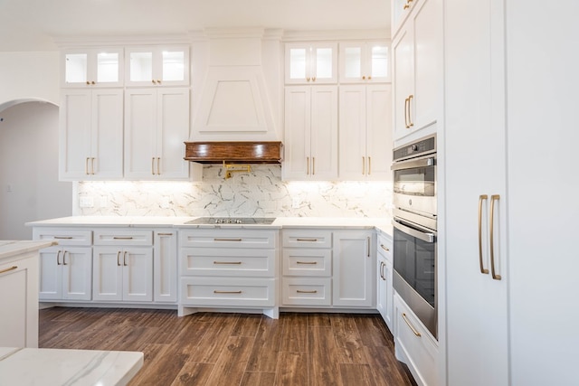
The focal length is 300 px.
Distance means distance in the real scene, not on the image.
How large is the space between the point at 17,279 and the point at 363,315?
270 centimetres

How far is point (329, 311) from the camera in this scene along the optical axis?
9.76 ft

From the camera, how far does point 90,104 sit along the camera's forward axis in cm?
327

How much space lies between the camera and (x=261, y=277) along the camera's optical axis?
9.33ft

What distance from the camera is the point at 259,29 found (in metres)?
3.04

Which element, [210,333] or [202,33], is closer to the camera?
[210,333]

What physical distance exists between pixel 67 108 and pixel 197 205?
177 cm

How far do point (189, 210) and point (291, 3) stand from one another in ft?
7.90

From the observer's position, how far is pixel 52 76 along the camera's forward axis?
3.48 meters

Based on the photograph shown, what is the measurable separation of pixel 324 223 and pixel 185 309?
63.6 inches

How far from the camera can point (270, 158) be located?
2.95 metres

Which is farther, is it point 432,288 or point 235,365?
point 235,365

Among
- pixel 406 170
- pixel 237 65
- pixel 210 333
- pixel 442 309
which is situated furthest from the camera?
pixel 237 65

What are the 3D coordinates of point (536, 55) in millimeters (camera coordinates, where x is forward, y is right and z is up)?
(802, 671, 373)

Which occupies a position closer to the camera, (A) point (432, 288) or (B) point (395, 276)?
(A) point (432, 288)

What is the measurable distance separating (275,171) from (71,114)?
2.34 m

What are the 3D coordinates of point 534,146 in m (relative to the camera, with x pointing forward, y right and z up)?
(0.82, 0.68, 0.13)

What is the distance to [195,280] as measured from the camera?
2879 millimetres

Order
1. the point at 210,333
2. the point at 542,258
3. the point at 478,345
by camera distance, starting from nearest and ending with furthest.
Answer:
the point at 542,258, the point at 478,345, the point at 210,333

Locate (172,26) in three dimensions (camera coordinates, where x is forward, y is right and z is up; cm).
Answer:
(304, -120, 171)

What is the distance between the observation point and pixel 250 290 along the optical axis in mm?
2855

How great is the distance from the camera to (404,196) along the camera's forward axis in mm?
1924

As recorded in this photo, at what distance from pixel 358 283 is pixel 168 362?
1.76m
